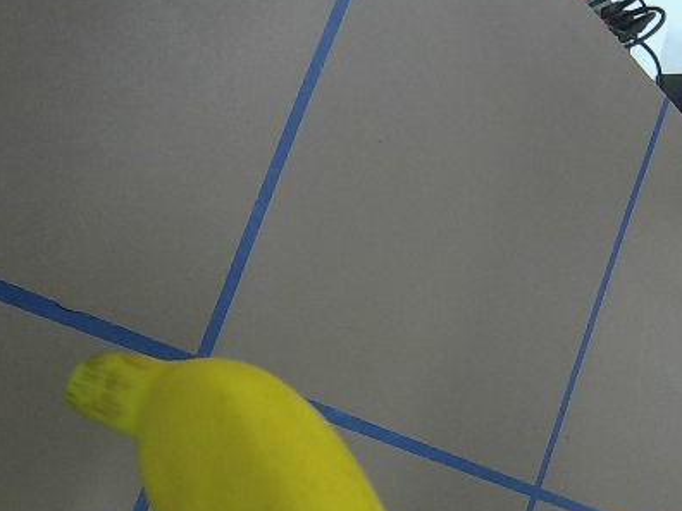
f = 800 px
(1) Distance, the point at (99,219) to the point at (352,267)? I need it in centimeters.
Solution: 19.2 cm.
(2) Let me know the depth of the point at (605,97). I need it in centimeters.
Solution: 73.4 cm.
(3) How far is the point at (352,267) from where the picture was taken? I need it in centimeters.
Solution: 55.5 cm.
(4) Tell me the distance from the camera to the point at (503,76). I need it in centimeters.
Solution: 63.7 cm.
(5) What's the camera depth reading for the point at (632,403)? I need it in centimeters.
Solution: 83.5 cm.
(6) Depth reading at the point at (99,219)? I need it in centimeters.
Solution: 42.5 cm.
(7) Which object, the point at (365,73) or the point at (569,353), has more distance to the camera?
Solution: The point at (569,353).
